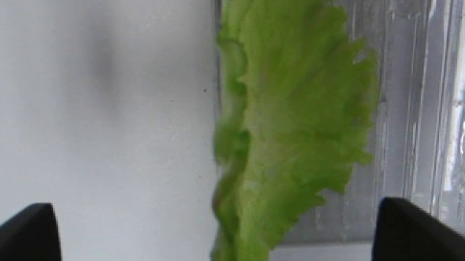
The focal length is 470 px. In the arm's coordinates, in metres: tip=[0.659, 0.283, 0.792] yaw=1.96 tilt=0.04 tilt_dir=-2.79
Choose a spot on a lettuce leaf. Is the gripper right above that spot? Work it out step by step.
Lettuce leaf: at (290, 151)
Spot straight below the gripper: (212, 142)
Offset right in the image ≈ 0.027 m
Offset up in the image ≈ 0.002 m
Image right, in the arm's axes = (cos(yaw), sin(yaw)) = (cos(1.96), sin(1.96)) = (-0.379, 0.925)
Image up, in the arm's axes = (-sin(yaw), cos(yaw)) = (-0.925, -0.379)
Move = offset right * image right + offset up * image up = 0.027 * (-0.379, 0.925) + 0.002 * (-0.925, -0.379) = (-0.012, 0.024) m
Goal = tip + move = (0.659, 0.283) + (-0.012, 0.024) = (0.647, 0.307) m
Length of the move = sqrt((-0.012)^2 + 0.024^2) = 0.027 m
Lined up (within 0.02 m)? 0.027 >= 0.02, so no
